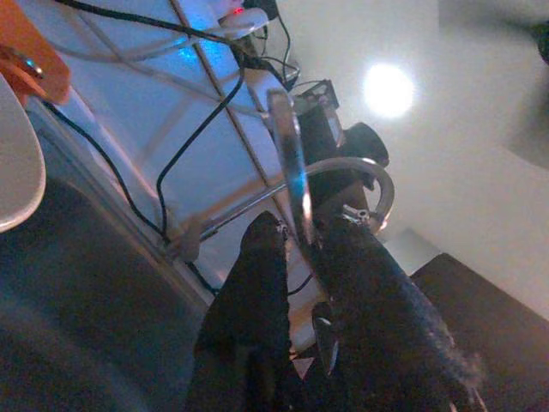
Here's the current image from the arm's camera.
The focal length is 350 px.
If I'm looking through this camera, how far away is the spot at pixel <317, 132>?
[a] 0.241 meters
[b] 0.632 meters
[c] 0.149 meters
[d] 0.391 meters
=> b
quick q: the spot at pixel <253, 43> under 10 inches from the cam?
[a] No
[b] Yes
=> a
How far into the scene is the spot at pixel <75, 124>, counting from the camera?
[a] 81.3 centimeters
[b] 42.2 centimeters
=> b
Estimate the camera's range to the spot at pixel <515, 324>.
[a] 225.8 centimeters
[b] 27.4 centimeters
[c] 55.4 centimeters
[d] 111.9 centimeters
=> c
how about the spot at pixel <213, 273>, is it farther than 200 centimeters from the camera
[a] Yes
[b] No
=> b
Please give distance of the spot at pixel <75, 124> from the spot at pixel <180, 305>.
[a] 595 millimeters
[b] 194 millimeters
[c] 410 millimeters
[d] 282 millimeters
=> d
